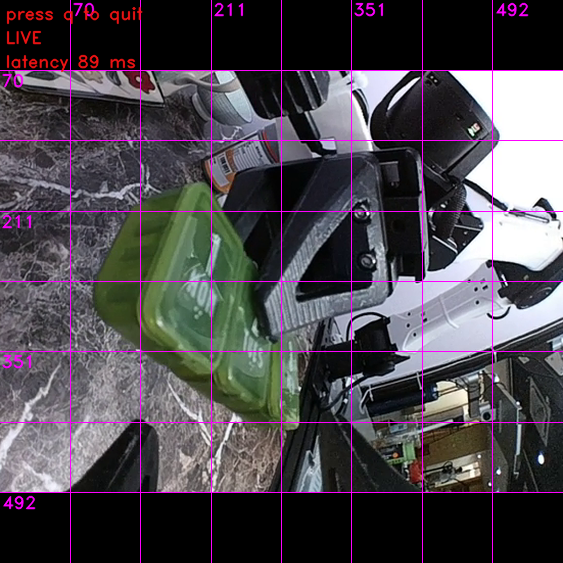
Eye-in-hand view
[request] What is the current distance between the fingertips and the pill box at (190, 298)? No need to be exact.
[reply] 49 mm.
